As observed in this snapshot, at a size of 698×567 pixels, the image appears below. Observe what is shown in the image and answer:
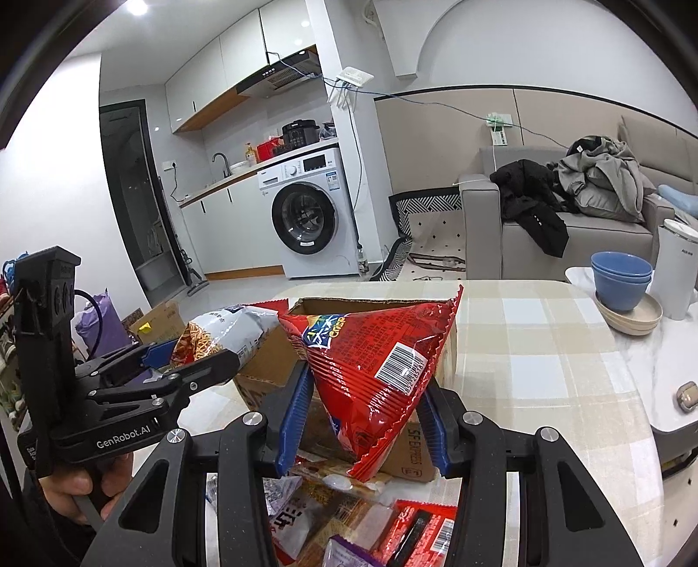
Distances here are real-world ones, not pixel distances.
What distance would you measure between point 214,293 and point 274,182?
1286 millimetres

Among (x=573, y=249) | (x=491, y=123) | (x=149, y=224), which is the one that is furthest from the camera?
(x=149, y=224)

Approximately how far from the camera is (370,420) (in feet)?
0.281

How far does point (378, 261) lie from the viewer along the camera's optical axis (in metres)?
1.889

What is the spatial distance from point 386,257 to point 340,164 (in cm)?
74.8

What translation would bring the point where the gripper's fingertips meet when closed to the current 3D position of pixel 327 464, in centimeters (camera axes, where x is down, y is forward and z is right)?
(10.5, 7.3, -3.1)

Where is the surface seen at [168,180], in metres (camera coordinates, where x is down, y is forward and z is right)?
(-1.323, 2.129, -2.096)

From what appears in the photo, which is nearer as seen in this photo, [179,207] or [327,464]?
[327,464]

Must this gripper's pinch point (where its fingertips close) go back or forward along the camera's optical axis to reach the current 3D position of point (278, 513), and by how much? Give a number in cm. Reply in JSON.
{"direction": "forward", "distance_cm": 4.7}

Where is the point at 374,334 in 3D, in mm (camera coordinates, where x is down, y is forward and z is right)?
(13, 105, 5)

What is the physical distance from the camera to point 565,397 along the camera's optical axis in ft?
0.806

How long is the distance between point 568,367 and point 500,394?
0.118 metres

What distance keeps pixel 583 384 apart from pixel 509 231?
3.753 feet

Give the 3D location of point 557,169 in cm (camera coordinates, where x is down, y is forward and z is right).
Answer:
(-85.4, 121.5, 126.3)

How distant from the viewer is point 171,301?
1.398 meters

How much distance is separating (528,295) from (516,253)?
3.110ft

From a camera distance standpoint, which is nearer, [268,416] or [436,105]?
[268,416]

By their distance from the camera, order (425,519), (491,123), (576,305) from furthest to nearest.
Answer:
(491,123)
(576,305)
(425,519)

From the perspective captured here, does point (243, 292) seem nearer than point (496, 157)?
No

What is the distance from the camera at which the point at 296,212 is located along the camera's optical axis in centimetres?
187.4

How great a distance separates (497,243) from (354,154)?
1008mm

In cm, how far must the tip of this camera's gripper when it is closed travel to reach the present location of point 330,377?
3.7

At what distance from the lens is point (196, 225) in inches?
93.49

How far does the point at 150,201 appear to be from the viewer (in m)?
2.354

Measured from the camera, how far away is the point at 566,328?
1.131 feet

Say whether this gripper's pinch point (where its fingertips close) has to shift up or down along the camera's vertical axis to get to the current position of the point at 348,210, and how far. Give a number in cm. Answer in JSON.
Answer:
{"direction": "up", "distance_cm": 64.4}

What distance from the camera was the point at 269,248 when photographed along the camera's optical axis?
2.173 metres
